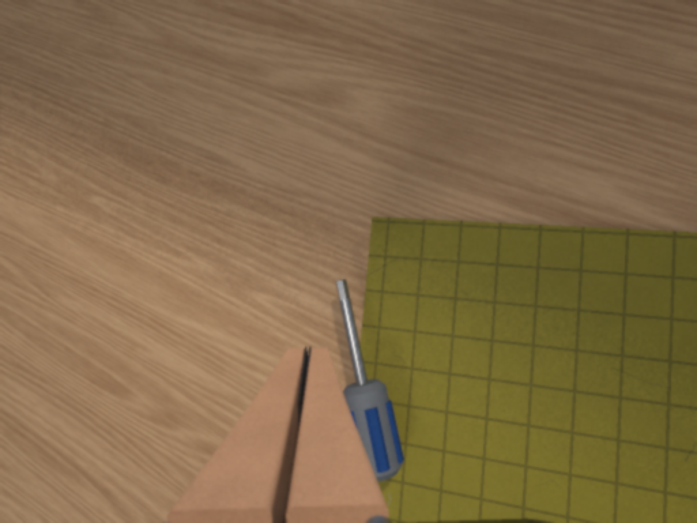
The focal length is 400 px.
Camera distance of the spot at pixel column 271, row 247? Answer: 22.8cm
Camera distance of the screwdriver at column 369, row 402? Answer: 18.2cm
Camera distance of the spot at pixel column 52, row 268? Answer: 26.4cm
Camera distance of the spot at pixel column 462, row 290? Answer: 19.9cm
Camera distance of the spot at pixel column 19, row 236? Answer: 27.4cm
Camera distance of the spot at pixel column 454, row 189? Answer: 20.7cm
